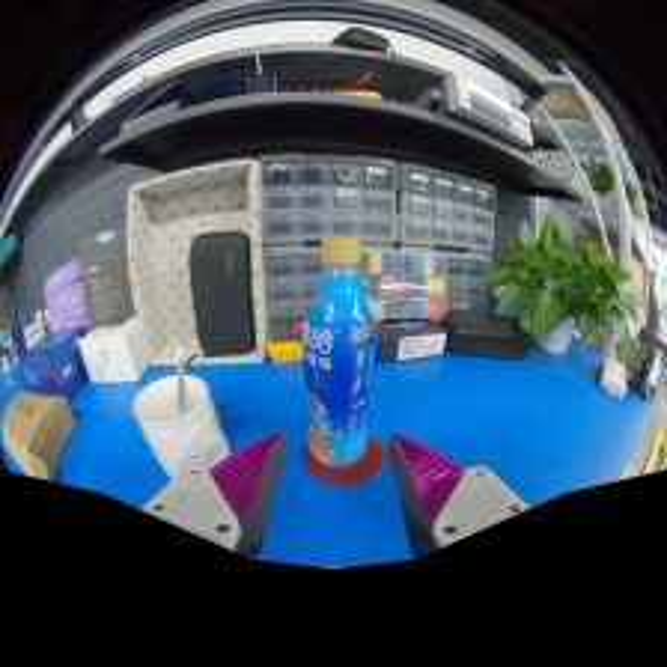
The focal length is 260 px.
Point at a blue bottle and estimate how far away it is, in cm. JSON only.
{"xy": [337, 329], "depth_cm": 18.3}
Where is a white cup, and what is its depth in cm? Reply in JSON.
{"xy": [195, 439], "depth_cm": 18.9}
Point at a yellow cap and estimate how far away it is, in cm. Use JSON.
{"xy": [349, 251], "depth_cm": 17.6}
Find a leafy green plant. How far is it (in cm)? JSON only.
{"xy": [546, 278], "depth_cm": 37.6}
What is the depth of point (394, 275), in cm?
49.3
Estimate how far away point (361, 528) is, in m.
0.177
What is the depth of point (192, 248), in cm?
36.0
